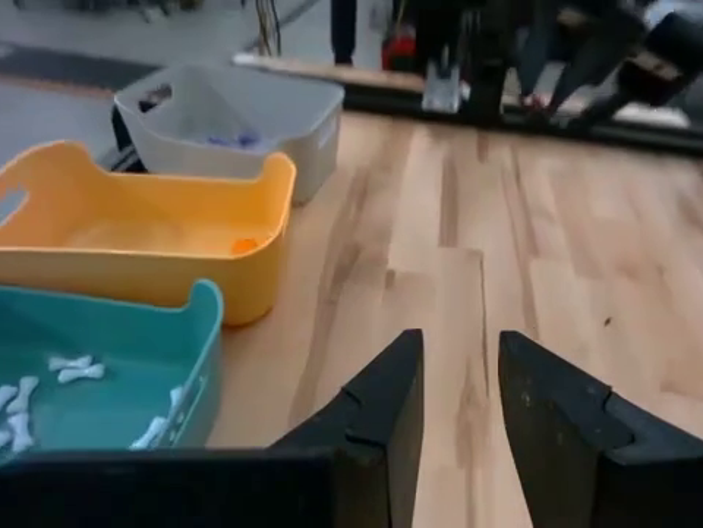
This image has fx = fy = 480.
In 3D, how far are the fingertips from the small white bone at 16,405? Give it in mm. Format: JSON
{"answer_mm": 308}
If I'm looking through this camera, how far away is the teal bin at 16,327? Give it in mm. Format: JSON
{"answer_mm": 304}
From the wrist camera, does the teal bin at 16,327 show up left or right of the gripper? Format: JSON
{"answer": "left"}
